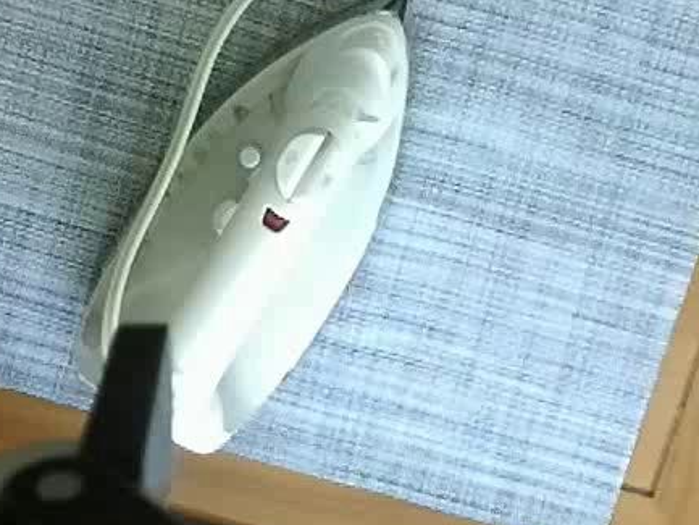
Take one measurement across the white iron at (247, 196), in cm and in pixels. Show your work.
True span ≈ 10.4 cm
Edge pixels: (180, 163), (362, 254)
Apparent span = √((362 − 180)² + (254 − 163)²) = 203 px
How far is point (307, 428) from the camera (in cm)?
65.7
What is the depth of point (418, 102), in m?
0.631
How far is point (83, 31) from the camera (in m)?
0.630
